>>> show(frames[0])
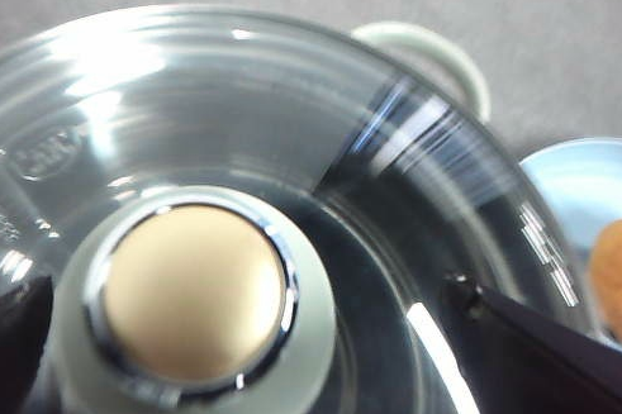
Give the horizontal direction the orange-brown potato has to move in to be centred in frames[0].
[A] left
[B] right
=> [A] left
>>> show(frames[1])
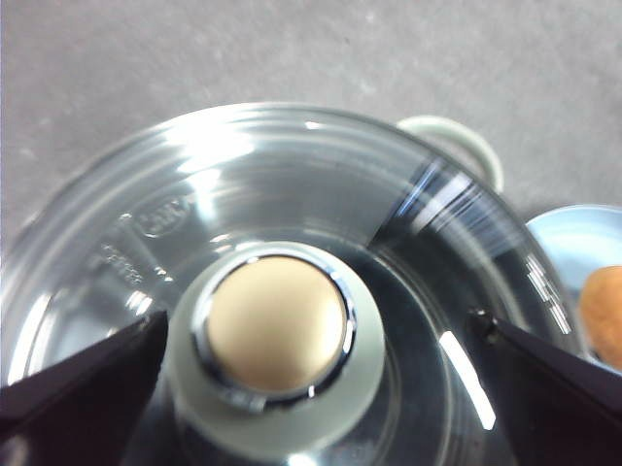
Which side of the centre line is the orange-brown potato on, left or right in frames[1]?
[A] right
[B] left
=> [A] right
